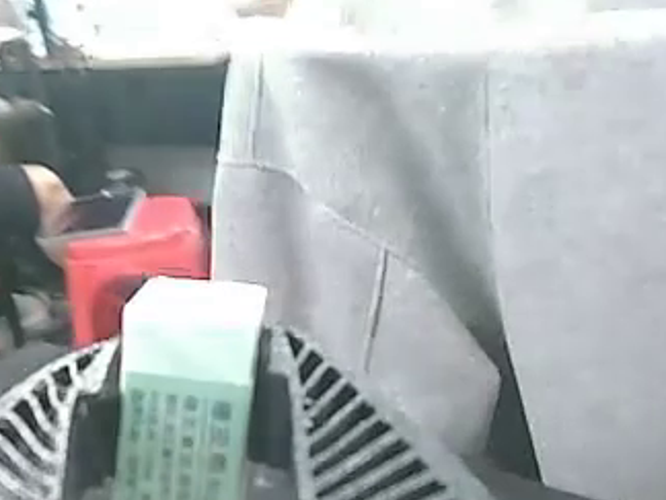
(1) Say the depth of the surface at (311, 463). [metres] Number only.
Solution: 0.111
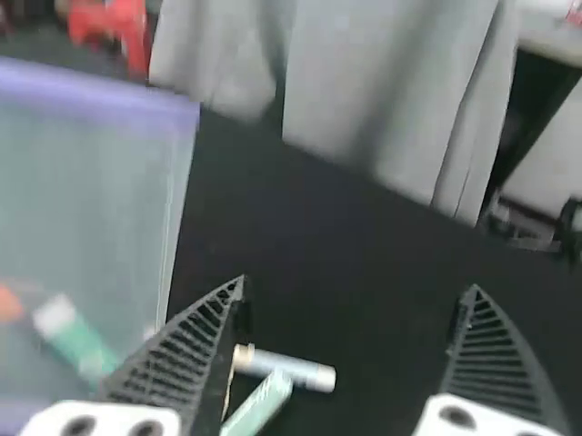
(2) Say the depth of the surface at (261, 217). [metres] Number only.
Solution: 0.421
